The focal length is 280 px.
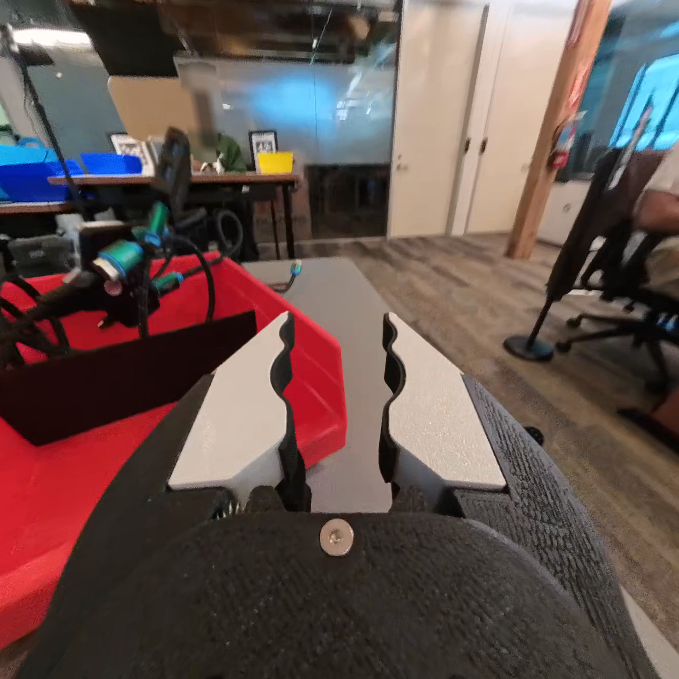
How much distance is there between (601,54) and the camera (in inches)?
134.02

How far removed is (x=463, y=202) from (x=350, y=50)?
223.2 centimetres

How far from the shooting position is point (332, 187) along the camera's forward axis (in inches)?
144.94

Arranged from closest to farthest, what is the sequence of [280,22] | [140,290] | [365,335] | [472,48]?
[140,290] < [365,335] < [280,22] < [472,48]

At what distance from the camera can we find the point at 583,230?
139.0 cm

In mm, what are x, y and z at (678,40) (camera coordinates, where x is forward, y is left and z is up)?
(3242, -3858, 3407)

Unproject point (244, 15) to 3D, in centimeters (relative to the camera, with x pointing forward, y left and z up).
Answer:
(276.3, 91.8, 314.8)

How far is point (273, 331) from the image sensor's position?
11.6 cm

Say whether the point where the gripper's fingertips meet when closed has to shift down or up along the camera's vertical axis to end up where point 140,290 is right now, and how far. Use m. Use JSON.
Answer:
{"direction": "up", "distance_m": 0.025}

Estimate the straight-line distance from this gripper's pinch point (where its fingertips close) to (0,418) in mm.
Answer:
266

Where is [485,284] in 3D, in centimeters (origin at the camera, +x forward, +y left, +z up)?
(252.6, -129.0, 48.4)

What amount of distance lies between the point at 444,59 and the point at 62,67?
3914 mm

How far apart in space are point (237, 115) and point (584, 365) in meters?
3.887

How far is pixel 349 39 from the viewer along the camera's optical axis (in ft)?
9.861

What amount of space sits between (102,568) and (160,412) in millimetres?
247

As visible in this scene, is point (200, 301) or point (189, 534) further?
point (200, 301)

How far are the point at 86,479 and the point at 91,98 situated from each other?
4369 mm

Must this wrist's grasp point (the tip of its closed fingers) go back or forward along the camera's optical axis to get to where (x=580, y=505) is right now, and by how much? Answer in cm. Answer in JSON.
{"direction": "back", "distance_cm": 9.5}

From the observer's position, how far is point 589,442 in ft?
3.548

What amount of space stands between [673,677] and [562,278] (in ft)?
5.903

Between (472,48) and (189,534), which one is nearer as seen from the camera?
(189,534)

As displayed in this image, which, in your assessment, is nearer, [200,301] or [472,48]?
[200,301]

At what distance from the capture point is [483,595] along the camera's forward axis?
43 mm

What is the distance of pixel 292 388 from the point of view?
23.5 cm

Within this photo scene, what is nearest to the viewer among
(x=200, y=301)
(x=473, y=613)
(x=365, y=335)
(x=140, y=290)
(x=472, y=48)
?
(x=473, y=613)

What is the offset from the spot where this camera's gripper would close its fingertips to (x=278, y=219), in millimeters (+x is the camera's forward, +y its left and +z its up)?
(3487, 779, 1517)

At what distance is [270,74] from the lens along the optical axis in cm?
300.4
